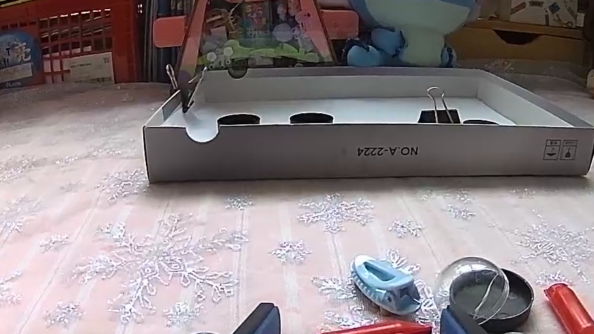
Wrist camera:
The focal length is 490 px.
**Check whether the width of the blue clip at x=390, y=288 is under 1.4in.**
Yes

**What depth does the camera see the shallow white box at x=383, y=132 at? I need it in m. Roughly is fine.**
0.29m

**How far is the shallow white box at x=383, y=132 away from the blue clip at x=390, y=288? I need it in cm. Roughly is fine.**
13cm

